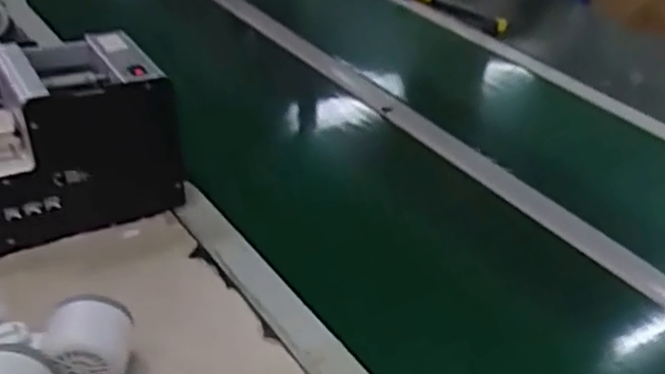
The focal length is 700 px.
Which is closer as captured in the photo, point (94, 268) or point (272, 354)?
point (272, 354)

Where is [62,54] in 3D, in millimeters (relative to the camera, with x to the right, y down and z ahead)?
(-231, -113, 649)

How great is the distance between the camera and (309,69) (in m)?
1.191

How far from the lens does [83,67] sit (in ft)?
2.137

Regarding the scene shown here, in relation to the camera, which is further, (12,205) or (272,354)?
(12,205)

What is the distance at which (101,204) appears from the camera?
655 millimetres

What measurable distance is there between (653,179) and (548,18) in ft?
1.725

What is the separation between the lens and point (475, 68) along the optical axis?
1652 mm

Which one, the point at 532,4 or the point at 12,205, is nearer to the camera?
the point at 12,205

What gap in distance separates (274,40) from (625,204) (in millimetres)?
644

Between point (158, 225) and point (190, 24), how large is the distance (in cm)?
86.6

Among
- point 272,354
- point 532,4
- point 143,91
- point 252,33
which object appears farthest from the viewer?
point 532,4

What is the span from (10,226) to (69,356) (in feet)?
0.600

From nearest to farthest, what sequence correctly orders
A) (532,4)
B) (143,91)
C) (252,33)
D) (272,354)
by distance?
1. (272,354)
2. (143,91)
3. (252,33)
4. (532,4)

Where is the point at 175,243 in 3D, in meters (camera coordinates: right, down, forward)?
(-0.140, 0.052, 0.655)

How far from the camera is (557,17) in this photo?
144.1 cm

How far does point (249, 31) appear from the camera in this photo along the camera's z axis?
1.257 meters

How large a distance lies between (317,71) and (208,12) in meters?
0.279

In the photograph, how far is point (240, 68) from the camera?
1.409 meters

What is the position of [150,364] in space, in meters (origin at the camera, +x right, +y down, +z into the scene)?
(-0.143, 0.142, 0.567)

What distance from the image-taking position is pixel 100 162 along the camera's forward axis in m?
0.636

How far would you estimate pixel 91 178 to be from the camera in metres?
0.639

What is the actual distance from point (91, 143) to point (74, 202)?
59 mm
